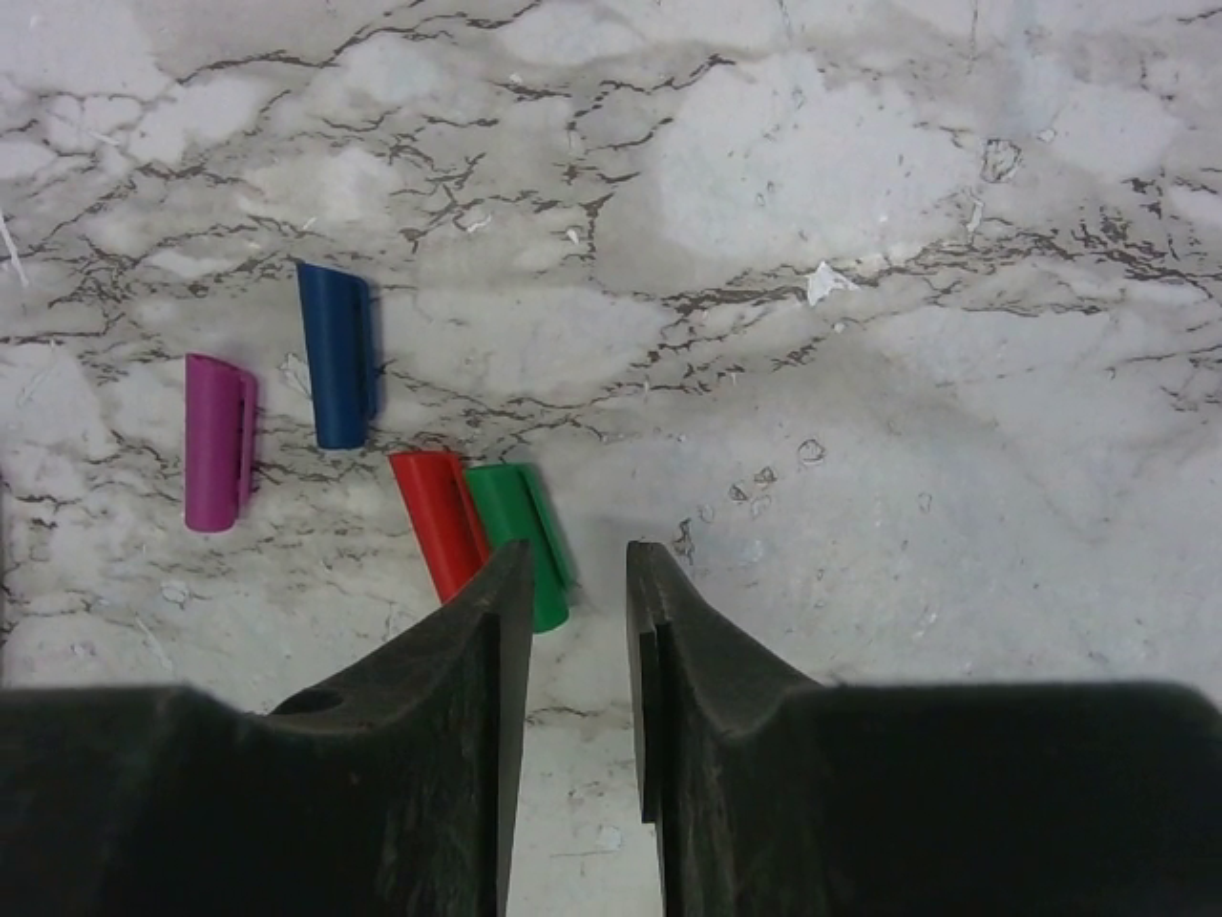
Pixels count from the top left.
If a tool sweeps the purple cap at pixel x=214, y=442 rightward in the camera image, does the purple cap at pixel x=214, y=442 get closer to the red cap at pixel x=438, y=526?
=> Yes.
Would the left-right distance between the red cap at pixel x=438, y=526 and the purple cap at pixel x=214, y=442 start shrinking if the red cap at pixel x=438, y=526 rolled toward the left of the picture?
=> Yes.
